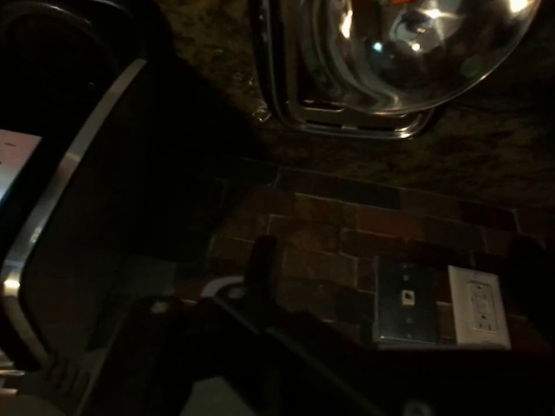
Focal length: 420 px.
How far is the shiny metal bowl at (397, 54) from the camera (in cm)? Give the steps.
Real size ~ 11.4 cm
Opposite edges: (303, 57), (505, 57)
Apparent size = 505 - 303 = 202 px
Distance from the camera = focal length * real size / apparent size = 420 * 11.4 / 202 = 23.7 cm
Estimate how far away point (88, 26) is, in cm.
43.7
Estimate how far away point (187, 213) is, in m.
0.57
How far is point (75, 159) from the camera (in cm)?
34.3
